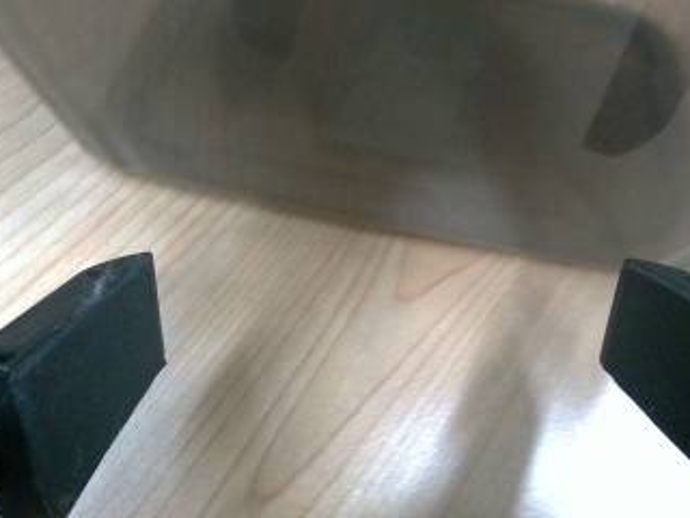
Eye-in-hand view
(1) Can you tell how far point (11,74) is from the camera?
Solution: 15.2 cm
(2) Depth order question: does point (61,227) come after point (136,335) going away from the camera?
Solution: yes
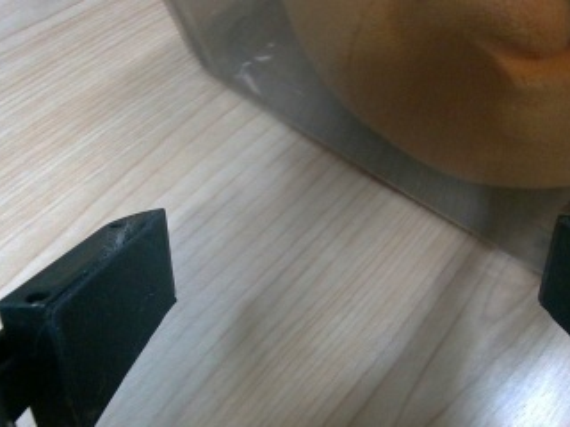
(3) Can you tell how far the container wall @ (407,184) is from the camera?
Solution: 13.4 cm
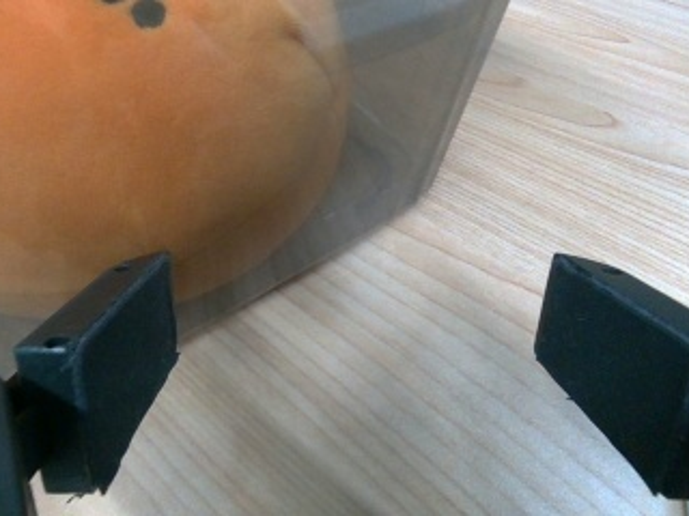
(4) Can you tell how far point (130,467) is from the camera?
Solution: 11.7 cm
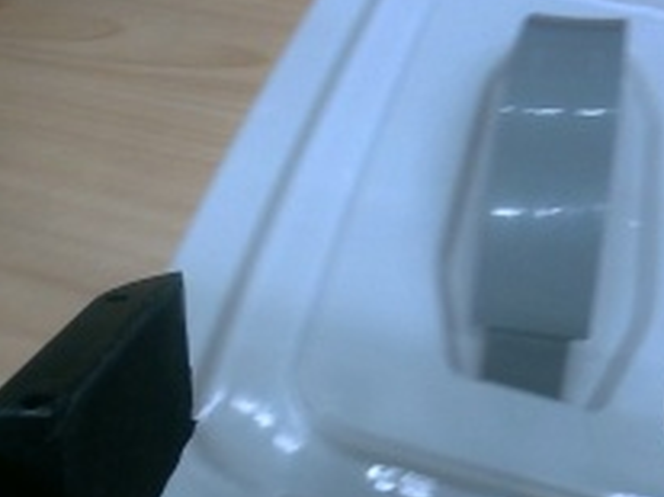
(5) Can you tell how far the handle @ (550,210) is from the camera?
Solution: 14.2 cm
